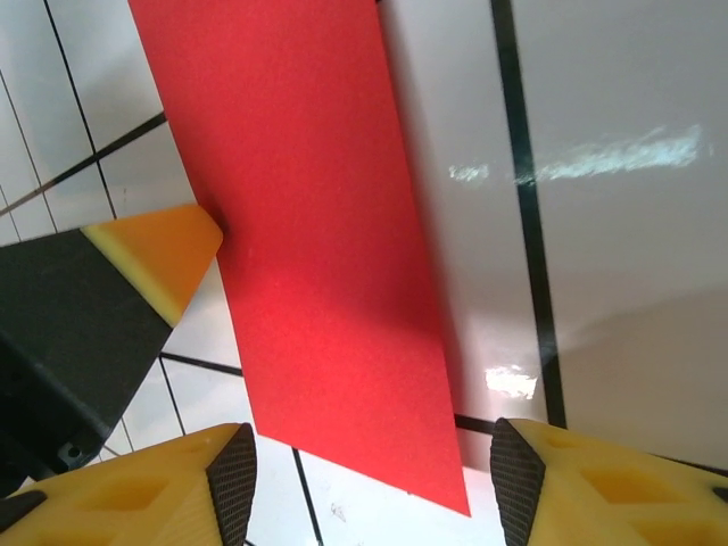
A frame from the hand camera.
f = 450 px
[request] What is the direct line distance between the spot at pixel (195,175) and the spot at pixel (242,242)?
a) 0.3 inches
b) 1.3 inches
c) 0.6 inches
d) 2.4 inches
[reply] b
[request] How much distance lies between the spot at pixel (659,481) and the spot at pixel (452,22), point to point?
a) 6.0 inches
b) 3.3 inches
[reply] b
[request] The spot at pixel (195,175) or the spot at pixel (659,481), which one's closer?
a) the spot at pixel (195,175)
b) the spot at pixel (659,481)
[reply] b
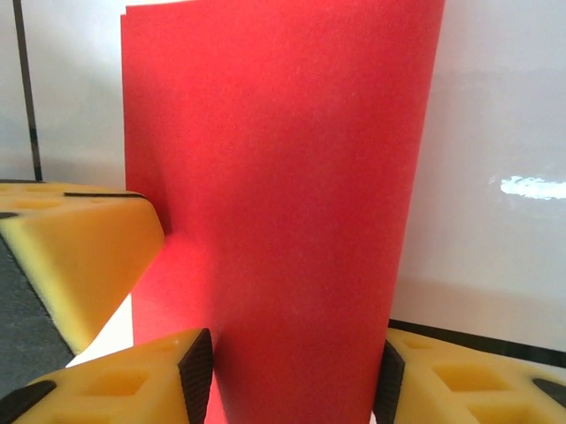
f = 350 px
[request] What is the direct line distance between the spot at pixel (56,287) and the spot at pixel (184,200)?
a) 6.5 inches
b) 1.5 inches
c) 3.1 inches
[reply] b
[request] How much distance lies between the spot at pixel (307,67) and the spot at pixel (252,105), point to point? (in inches)
[reply] 0.6 inches
